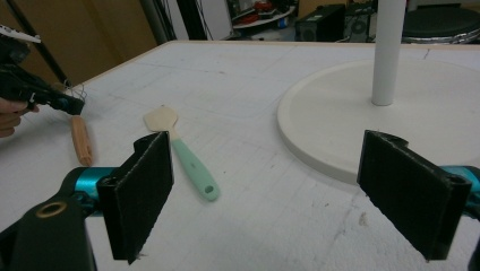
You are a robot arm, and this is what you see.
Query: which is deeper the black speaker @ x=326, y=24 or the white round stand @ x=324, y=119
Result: the black speaker
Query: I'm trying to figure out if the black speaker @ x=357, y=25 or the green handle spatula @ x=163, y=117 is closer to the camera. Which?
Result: the green handle spatula
